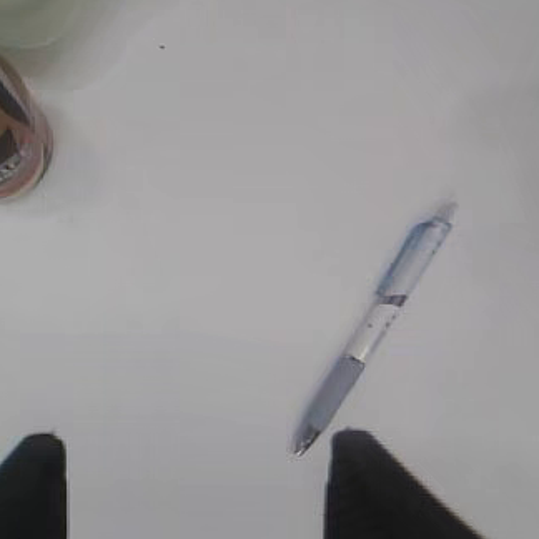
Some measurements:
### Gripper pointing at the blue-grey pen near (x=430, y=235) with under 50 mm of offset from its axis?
no

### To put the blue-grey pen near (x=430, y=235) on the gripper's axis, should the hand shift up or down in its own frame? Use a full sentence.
For pointing at the blue-grey pen near (x=430, y=235), the required vertical shift in the tool frame is down.

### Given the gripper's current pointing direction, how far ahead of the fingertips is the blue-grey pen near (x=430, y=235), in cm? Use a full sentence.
Measured along the approach axis, the fingertips are short of the blue-grey pen near (x=430, y=235) by 29 cm.

